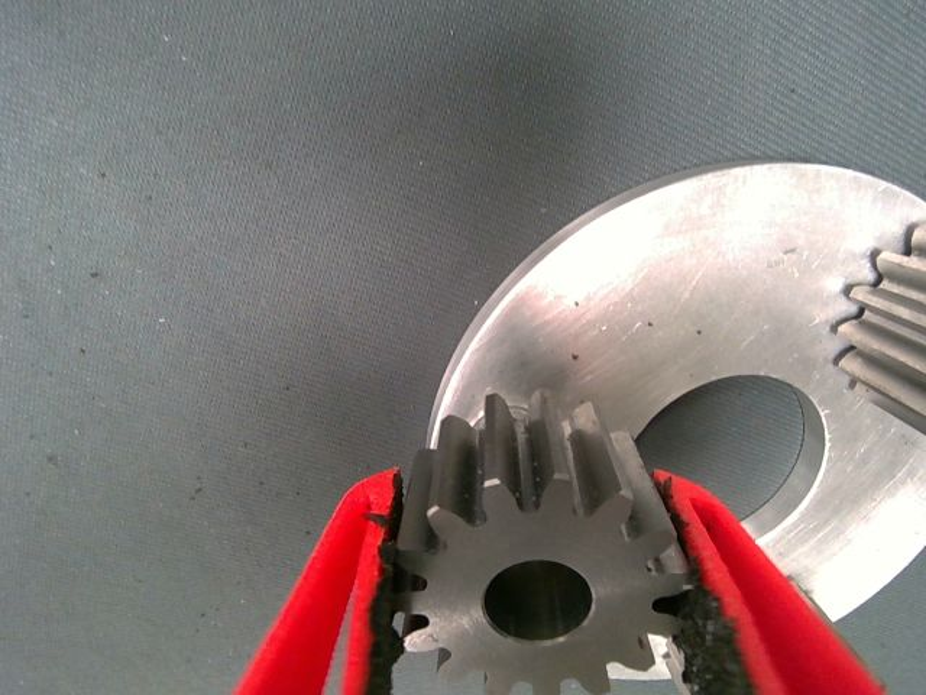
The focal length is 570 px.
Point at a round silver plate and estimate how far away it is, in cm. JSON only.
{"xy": [699, 278], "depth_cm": 11.5}
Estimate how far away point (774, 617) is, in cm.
6.6
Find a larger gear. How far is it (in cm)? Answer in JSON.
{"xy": [538, 546], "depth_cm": 7.4}
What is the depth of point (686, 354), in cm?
12.1
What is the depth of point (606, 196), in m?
0.113
